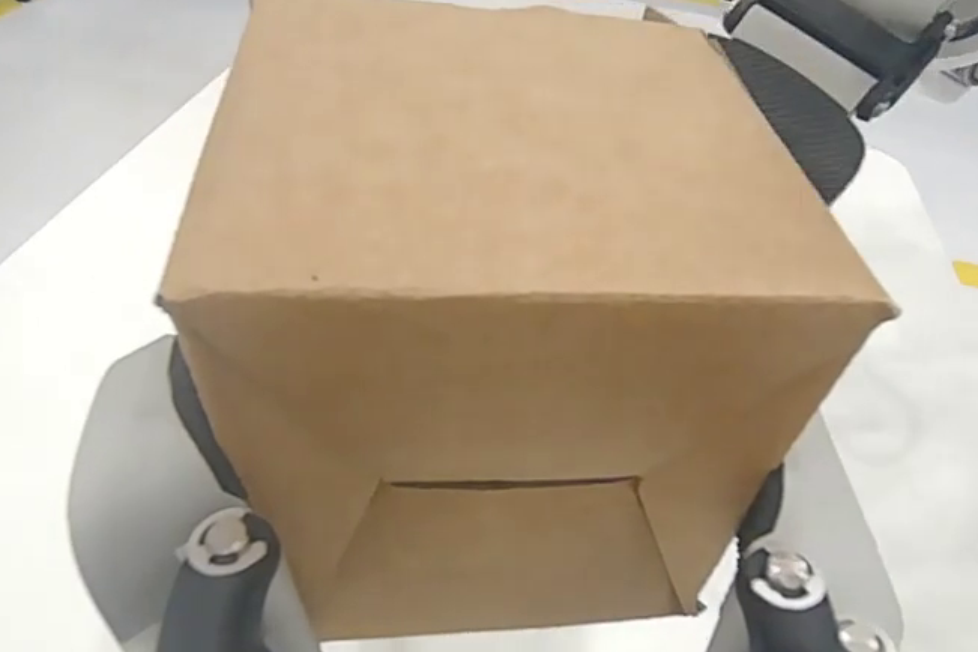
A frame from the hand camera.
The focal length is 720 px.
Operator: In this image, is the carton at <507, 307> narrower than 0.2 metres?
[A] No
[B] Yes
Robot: B
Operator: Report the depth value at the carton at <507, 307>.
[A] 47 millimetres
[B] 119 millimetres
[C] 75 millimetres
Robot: C
